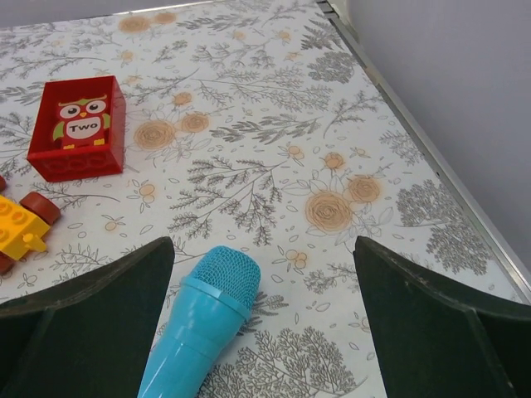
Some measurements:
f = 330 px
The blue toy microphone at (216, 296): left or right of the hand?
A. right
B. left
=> B
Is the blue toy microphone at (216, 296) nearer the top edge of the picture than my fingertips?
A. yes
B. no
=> B
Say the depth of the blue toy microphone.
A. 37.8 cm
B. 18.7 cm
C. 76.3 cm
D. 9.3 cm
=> B
